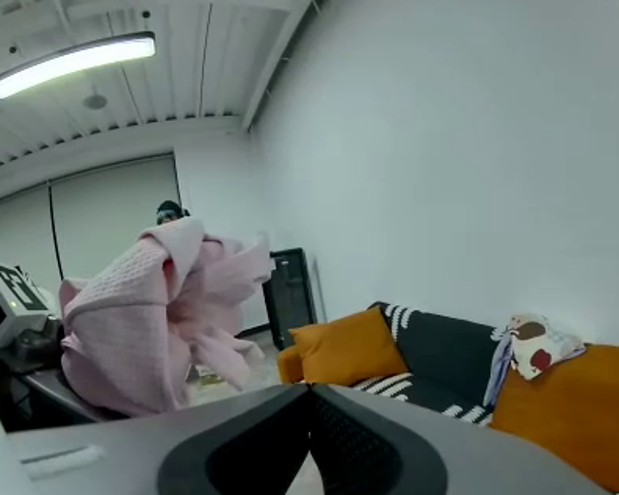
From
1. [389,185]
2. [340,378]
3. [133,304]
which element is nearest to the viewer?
[133,304]

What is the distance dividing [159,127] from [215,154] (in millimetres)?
769

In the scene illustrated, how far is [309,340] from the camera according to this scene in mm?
1085

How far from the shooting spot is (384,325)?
3.890 feet

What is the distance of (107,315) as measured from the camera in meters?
0.109

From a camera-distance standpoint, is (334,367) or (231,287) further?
(334,367)

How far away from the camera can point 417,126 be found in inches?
37.74

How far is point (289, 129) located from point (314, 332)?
1820 millimetres

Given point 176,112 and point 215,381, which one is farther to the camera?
point 176,112

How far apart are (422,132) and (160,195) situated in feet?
9.243

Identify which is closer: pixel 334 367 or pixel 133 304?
pixel 133 304

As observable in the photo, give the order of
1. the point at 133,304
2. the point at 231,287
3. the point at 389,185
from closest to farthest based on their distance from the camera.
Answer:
the point at 133,304, the point at 231,287, the point at 389,185

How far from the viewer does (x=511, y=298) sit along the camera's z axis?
0.684m

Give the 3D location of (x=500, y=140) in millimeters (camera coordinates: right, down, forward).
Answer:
(648, -386, 658)

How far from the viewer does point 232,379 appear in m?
0.165

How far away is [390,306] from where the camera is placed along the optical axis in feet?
4.067

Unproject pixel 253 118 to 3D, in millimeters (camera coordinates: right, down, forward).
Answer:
(-718, -1667, 2868)

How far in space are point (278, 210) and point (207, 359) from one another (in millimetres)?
2532

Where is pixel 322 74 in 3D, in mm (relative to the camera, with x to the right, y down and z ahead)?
(83, -1229, 1513)

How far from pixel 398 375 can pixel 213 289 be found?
115.0 cm

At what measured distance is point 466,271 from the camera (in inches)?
33.62

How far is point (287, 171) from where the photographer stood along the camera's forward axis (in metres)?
2.258
